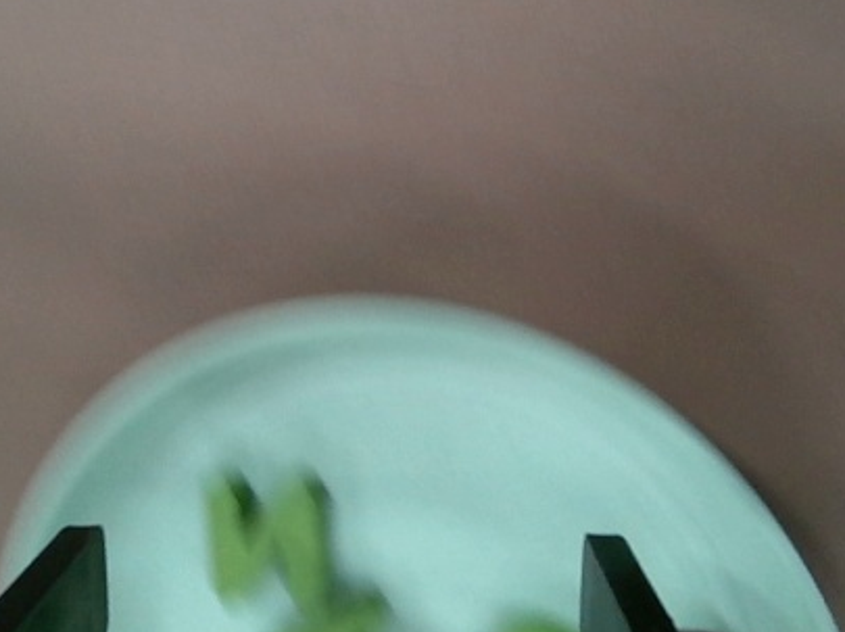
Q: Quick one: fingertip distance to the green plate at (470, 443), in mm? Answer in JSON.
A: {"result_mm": 42}
